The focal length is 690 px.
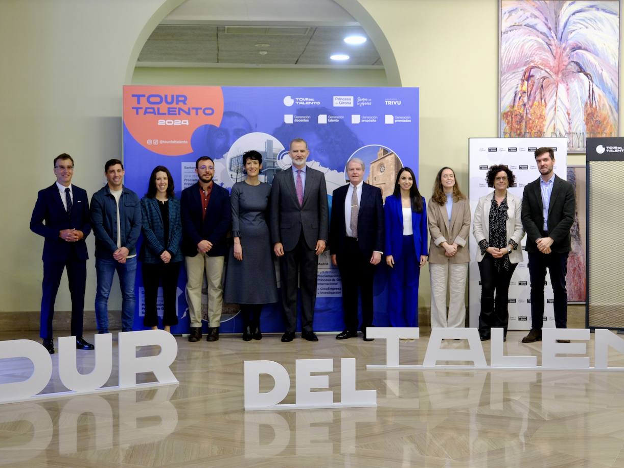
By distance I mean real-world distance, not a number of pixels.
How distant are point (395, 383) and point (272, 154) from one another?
2958 mm

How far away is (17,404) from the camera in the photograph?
4058 mm

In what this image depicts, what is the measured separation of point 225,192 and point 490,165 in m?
2.75

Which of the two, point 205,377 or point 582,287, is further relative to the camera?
point 582,287

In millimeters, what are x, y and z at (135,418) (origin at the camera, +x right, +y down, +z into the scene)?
(-954, 996, 3730)

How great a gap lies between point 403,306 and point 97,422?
11.9 feet

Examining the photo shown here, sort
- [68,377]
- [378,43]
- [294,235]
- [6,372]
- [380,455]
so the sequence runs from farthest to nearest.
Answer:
[378,43], [294,235], [6,372], [68,377], [380,455]

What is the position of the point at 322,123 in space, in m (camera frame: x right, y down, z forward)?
(0.10, -1.08, 6.77)

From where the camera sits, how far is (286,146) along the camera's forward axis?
675 centimetres

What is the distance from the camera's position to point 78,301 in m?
5.86

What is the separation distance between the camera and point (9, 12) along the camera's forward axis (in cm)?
708

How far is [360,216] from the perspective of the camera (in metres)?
6.39

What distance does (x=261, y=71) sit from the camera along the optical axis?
1205 centimetres

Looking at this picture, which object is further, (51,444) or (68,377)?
(68,377)

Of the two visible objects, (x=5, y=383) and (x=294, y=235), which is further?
(x=294, y=235)

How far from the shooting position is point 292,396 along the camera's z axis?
164 inches

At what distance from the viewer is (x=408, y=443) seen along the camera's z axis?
3.29 metres

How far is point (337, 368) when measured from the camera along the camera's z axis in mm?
5018

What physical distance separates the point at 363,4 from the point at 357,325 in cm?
342

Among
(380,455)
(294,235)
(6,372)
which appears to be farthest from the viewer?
(294,235)

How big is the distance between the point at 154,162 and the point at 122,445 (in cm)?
382

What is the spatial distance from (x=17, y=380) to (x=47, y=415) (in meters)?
1.10

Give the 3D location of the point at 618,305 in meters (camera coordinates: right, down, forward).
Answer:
(3.11, 0.73, 7.04)
